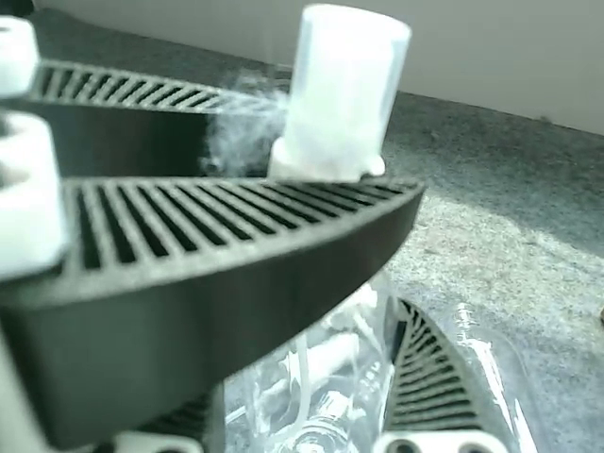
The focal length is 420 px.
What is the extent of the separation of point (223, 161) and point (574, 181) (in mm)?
339

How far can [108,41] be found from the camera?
547 millimetres

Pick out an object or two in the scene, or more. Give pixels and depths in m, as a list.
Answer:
- white cap (344, 90): 0.071 m

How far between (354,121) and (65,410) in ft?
0.189

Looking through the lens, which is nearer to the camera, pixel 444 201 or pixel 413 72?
pixel 444 201

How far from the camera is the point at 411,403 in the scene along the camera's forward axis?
0.085m

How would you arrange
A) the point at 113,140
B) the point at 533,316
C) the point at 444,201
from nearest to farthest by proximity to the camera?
the point at 113,140
the point at 533,316
the point at 444,201

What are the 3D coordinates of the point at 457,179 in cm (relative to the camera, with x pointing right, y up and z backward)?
(11.6, 3.8, -34.2)

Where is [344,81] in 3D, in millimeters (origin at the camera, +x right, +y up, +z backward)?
(5, 24, -70)

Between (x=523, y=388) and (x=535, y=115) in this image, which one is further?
(x=535, y=115)

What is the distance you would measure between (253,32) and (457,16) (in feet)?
0.741

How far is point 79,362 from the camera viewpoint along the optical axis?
0.038 m

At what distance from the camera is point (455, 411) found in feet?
0.266

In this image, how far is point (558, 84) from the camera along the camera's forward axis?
383 millimetres

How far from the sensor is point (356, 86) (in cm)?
7.1

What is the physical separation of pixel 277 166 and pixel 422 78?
39.8 centimetres

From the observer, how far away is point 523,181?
1.113ft

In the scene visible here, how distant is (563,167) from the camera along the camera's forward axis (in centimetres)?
35.2
